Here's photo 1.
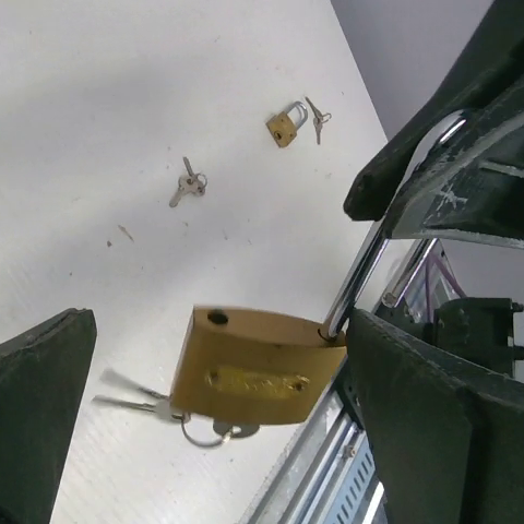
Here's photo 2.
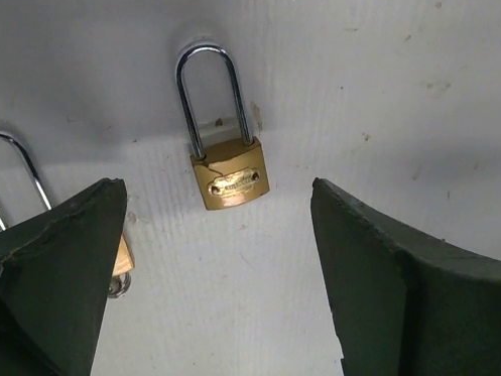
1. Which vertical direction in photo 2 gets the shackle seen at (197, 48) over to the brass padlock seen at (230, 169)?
down
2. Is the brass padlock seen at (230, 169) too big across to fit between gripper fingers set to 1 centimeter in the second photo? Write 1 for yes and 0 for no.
1
